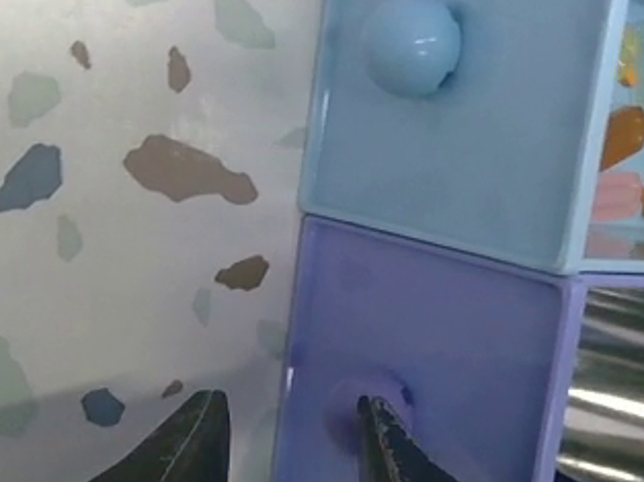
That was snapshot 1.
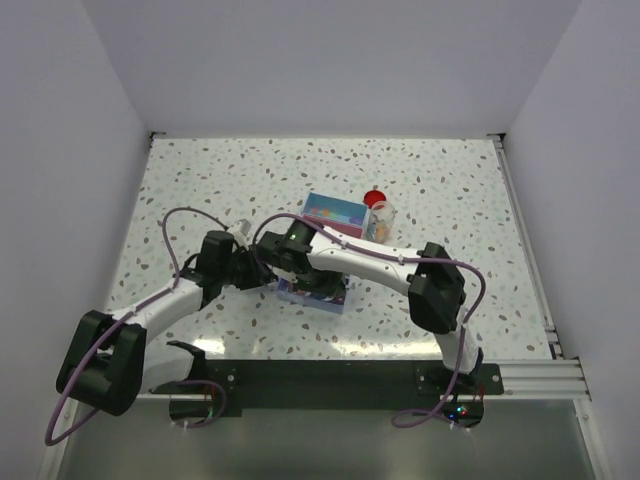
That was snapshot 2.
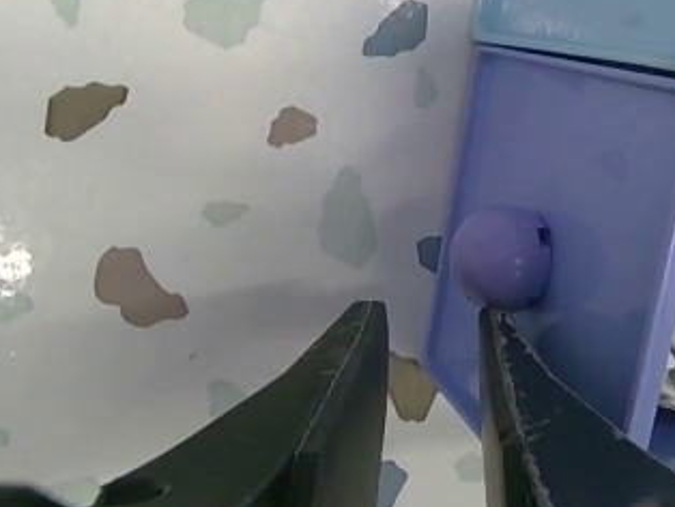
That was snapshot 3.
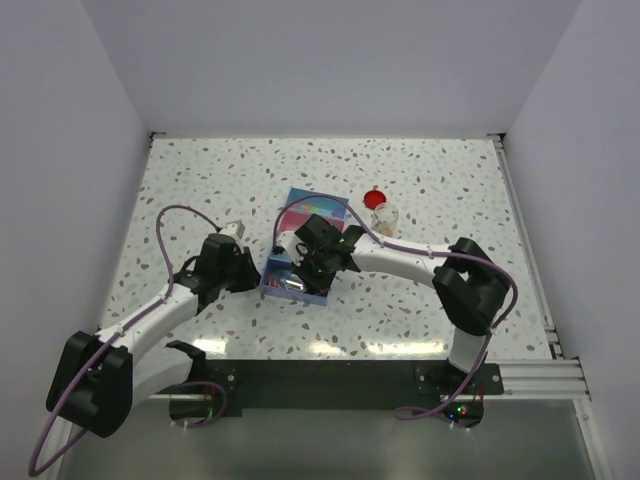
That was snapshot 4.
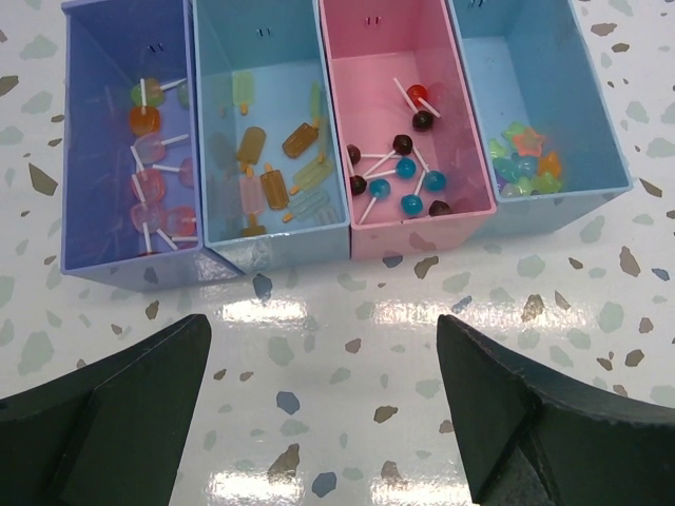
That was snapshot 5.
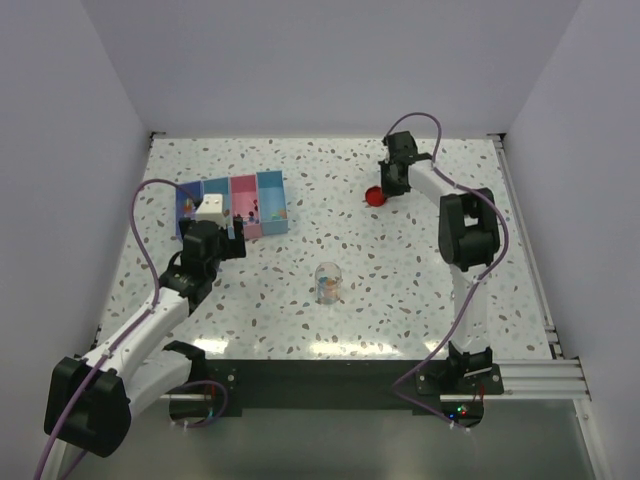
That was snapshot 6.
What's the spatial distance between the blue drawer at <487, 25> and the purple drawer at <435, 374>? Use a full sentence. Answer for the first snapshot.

The 3D distance between the blue drawer at <487, 25> and the purple drawer at <435, 374> comes to 62 mm.

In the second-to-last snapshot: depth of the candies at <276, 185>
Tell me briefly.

The candies at <276, 185> sit 282 mm from the camera.

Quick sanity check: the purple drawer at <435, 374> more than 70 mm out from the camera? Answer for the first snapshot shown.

yes

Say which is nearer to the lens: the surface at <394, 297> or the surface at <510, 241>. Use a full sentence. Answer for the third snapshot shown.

In the comparison between the surface at <394, 297> and the surface at <510, 241>, the closer to the camera is the surface at <510, 241>.

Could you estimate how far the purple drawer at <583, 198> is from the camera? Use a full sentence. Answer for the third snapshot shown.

The image puts the purple drawer at <583, 198> at a depth of 130 mm.

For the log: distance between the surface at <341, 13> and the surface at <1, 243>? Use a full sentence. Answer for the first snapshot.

distance from the surface at <341, 13> to the surface at <1, 243> is roughly 86 mm

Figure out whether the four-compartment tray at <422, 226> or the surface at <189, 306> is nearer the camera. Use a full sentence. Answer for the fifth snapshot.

Of the four-compartment tray at <422, 226> and the surface at <189, 306>, the one nearer the lens is the four-compartment tray at <422, 226>.

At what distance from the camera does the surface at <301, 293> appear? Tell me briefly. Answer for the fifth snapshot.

The scene depth at the surface at <301, 293> is 269 mm.

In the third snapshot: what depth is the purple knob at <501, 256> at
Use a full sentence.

Looking through the camera, the purple knob at <501, 256> is about 141 mm away.

